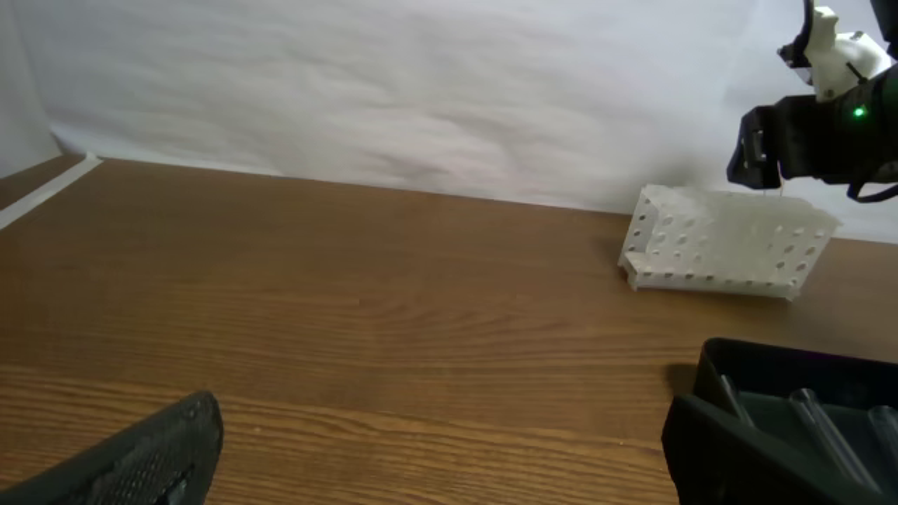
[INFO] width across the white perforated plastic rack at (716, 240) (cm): 10.2
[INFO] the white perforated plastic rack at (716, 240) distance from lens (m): 0.442
